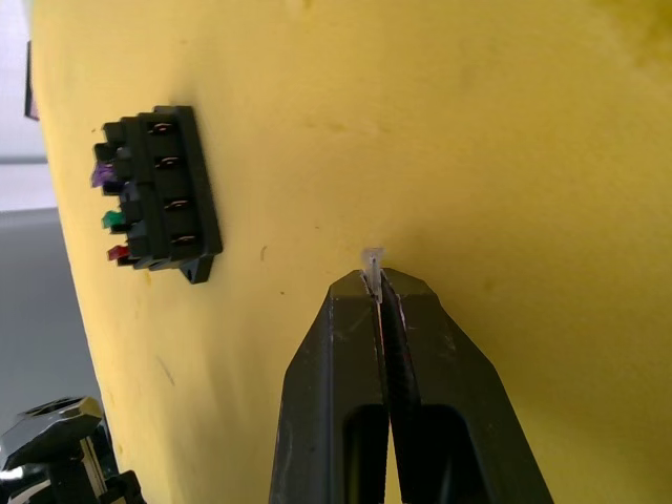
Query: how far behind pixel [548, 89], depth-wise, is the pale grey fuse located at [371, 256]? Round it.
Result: 0.03 meters
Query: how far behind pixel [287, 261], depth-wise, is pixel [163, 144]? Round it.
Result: 0.04 meters
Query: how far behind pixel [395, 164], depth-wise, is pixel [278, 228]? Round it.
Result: 0.04 meters
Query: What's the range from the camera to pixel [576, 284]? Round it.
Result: 0.07 meters
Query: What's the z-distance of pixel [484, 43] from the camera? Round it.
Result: 0.07 meters
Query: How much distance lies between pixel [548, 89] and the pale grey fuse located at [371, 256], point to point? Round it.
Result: 0.05 meters
